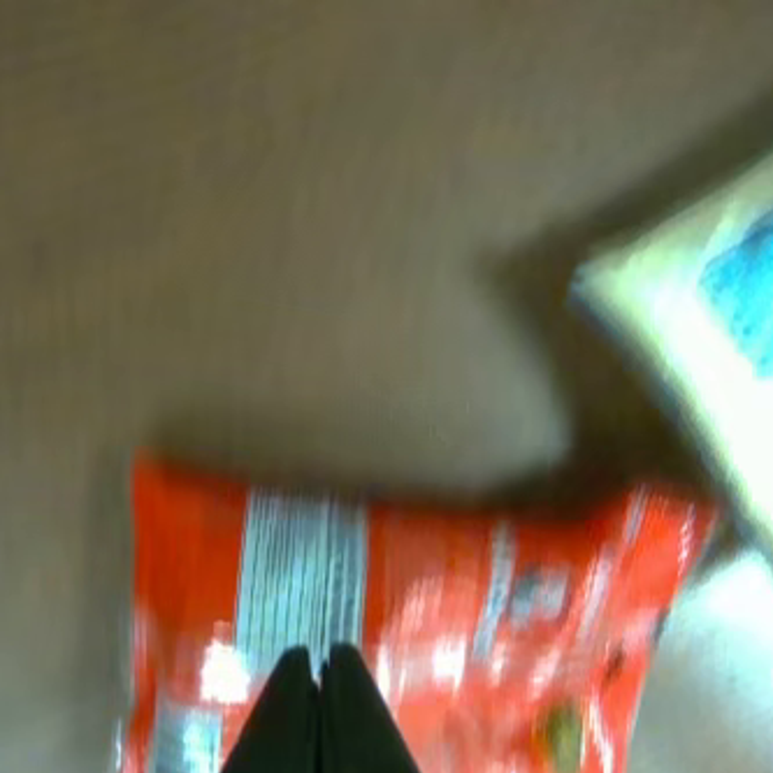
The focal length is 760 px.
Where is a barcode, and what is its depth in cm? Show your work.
Position in the image: (302, 579)
Edge pixels: (240, 582), (361, 589)
Apparent span = √((361 − 240)² + (589 − 582)²) = 121 px
Real span ≈ 3.0 cm
Distance from the camera = focal length × real span / apparent span = 760 × 3.0 / 121 = 18.8 cm
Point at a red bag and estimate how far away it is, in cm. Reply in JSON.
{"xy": [497, 611], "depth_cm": 19.2}
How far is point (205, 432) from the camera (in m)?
0.208
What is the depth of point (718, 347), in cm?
19.0
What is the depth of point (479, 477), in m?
0.223
